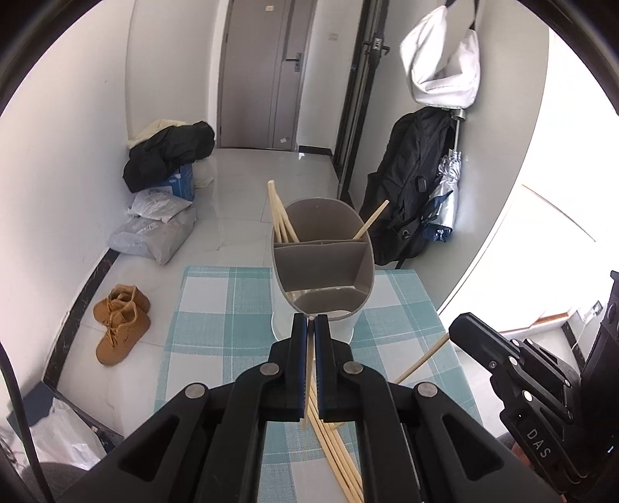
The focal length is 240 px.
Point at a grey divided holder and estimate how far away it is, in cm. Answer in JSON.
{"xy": [325, 273], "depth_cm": 28.2}
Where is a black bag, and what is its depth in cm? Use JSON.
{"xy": [405, 178], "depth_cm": 50.2}
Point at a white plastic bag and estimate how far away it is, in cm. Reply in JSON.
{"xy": [151, 203], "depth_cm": 98.8}
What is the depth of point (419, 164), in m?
0.471
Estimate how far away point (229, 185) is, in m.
1.588
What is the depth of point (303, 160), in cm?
217.3
